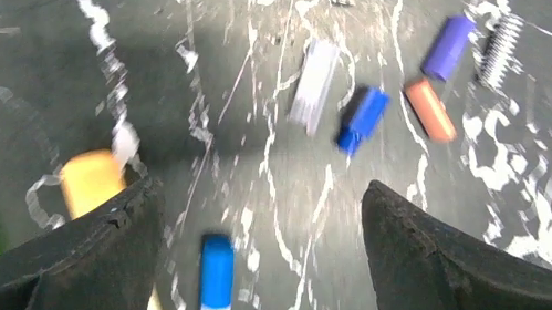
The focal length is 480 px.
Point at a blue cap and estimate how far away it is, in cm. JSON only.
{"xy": [217, 260], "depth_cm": 22.3}
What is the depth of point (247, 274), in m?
0.24
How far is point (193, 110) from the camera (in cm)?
22.6
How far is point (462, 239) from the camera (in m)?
0.10
